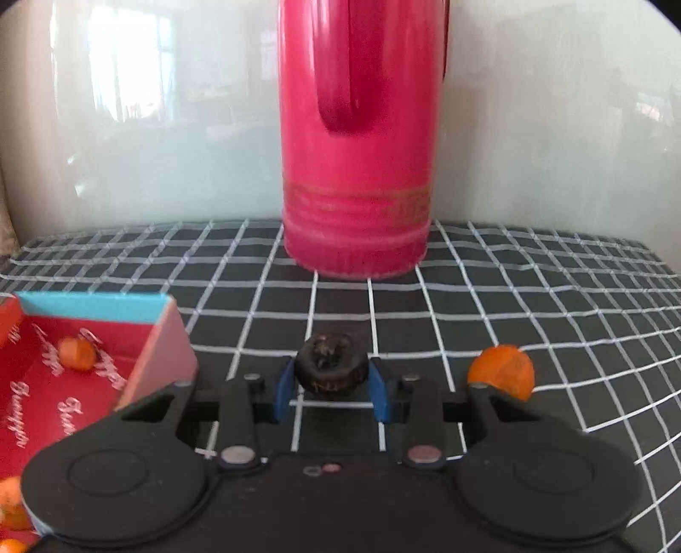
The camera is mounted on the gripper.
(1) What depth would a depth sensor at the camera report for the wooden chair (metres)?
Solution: no wooden chair visible
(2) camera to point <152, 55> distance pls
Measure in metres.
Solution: 0.266
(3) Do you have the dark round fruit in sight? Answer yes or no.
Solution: yes
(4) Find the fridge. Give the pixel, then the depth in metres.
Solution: not visible
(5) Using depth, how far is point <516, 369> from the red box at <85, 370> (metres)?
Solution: 0.276
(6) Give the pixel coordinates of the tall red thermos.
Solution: <360, 141>
